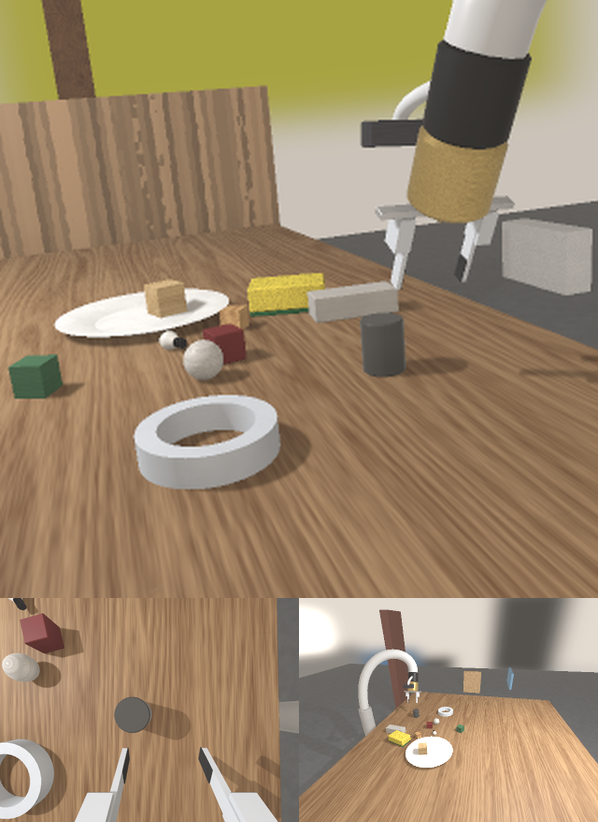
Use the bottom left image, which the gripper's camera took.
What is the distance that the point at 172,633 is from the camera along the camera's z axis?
0.684 feet

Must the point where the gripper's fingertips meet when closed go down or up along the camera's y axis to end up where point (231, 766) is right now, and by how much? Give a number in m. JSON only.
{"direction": "down", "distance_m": 0.046}

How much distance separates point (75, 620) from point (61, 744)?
19.8 centimetres

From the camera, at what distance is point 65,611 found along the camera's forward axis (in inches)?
8.59

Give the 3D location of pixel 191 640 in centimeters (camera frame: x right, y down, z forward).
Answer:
(6.3, -10.5, 20.7)

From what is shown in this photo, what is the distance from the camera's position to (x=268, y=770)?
0.199 m

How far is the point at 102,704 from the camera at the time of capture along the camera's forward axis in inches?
8.42

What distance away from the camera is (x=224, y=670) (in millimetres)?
204

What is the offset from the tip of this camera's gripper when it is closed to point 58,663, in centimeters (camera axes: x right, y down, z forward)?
(-15.7, -11.1, 10.0)

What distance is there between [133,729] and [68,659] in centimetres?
16.1

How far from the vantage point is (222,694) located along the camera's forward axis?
0.668 feet

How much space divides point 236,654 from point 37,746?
332mm

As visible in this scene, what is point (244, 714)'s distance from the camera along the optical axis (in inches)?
7.94

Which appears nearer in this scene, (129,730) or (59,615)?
(129,730)

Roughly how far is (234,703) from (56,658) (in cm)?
28.3

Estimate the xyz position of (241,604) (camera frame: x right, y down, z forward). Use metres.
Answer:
(0.135, -0.155, 0.203)

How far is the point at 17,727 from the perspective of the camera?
222mm

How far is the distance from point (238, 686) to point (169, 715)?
109mm

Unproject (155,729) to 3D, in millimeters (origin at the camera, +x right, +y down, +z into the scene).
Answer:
(9, 30, 209)

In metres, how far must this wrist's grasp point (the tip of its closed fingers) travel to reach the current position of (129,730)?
0.055

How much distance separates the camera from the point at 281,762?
805 millimetres

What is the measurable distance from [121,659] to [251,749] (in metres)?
0.235

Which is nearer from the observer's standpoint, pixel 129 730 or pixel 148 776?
pixel 129 730
